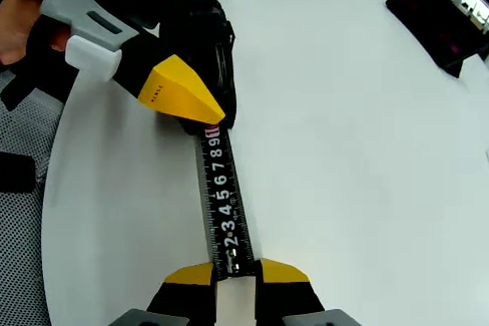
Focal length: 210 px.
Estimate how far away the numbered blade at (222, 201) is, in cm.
12.2
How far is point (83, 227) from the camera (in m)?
0.13
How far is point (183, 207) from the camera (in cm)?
14.0
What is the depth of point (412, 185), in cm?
13.4
